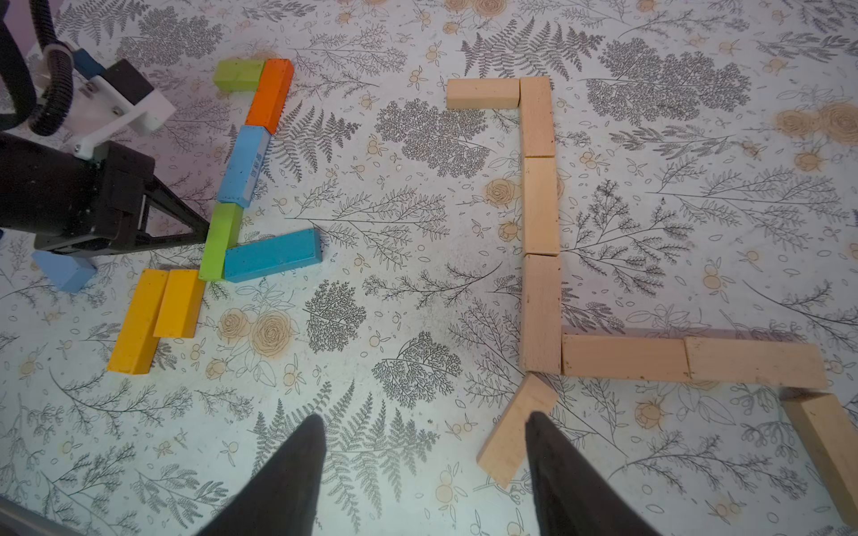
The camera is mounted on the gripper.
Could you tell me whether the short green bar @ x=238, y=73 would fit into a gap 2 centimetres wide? Nope.
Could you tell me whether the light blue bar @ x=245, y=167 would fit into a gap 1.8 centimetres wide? Nope.
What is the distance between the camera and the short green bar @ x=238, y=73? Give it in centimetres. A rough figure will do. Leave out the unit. 36
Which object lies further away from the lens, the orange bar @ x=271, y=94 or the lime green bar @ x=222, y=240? orange bar
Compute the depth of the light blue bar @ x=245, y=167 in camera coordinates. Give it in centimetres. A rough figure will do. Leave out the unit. 32
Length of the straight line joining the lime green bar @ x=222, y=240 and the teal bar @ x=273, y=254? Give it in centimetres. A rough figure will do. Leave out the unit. 6
